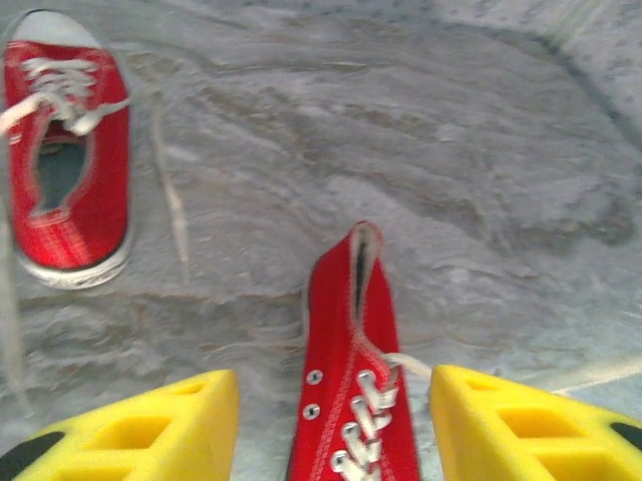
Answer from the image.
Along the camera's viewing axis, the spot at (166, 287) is twenty-eight centimetres out.
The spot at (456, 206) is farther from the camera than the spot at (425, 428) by fourteen centimetres.
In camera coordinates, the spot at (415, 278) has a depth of thirty-four centimetres.
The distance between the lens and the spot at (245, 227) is thirty-two centimetres.
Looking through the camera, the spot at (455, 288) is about thirty-five centimetres away.
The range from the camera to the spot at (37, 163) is twenty-three centimetres.
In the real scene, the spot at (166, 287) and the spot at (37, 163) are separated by eleven centimetres, point to point.
